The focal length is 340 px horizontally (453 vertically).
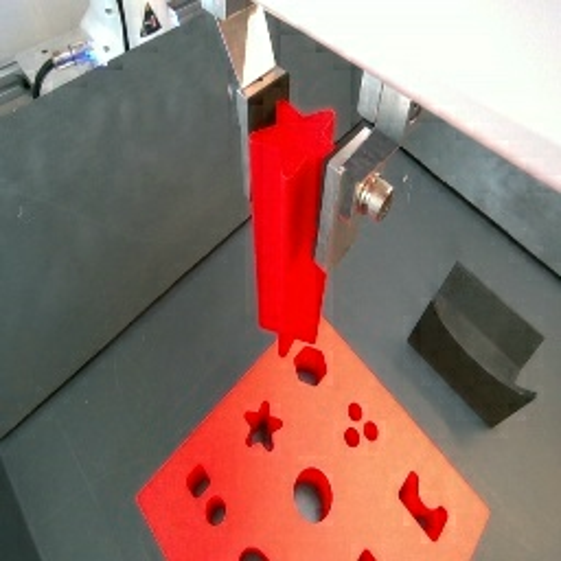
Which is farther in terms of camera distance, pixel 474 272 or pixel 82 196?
pixel 474 272

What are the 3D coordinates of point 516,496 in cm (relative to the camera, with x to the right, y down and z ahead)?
(26.2, 17.3, 36.7)

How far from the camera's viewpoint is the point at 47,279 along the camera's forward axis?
1.213ft

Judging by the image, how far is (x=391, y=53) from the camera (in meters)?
0.07

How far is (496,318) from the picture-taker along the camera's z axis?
0.44 m

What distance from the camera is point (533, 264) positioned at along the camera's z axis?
51.3 cm

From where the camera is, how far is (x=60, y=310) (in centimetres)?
37.8

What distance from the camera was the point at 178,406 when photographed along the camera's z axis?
15.25 inches

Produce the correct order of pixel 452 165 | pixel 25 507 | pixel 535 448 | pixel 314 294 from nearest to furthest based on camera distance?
pixel 314 294
pixel 25 507
pixel 535 448
pixel 452 165

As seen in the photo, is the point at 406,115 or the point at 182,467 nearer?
the point at 406,115

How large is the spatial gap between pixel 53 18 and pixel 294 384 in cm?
61.5

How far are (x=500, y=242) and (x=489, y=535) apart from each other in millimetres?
327

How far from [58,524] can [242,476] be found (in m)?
0.19

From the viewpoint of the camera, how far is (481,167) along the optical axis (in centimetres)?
52.4

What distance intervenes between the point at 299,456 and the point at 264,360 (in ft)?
0.27

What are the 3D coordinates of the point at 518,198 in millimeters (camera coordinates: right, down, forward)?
(361, -94, 502)

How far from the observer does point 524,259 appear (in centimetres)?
51.6
